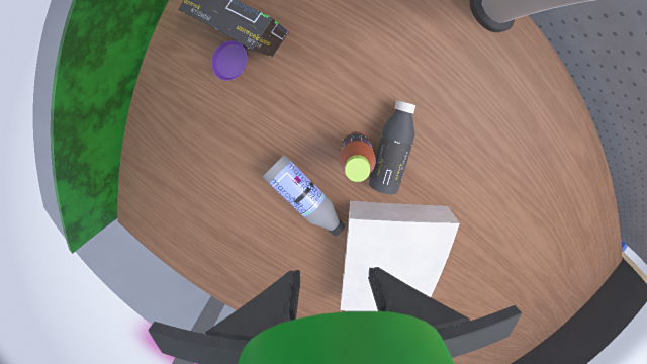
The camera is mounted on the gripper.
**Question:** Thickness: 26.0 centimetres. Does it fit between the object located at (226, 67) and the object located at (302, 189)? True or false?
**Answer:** false

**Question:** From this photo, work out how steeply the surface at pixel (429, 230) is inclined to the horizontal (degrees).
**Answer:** approx. 0°

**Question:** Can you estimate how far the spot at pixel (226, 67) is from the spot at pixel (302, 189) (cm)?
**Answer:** approx. 25.4 centimetres

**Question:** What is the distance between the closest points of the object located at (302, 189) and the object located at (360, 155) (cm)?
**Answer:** approx. 6.8 centimetres

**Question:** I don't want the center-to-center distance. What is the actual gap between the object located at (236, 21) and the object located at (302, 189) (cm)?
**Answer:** approx. 16.5 centimetres

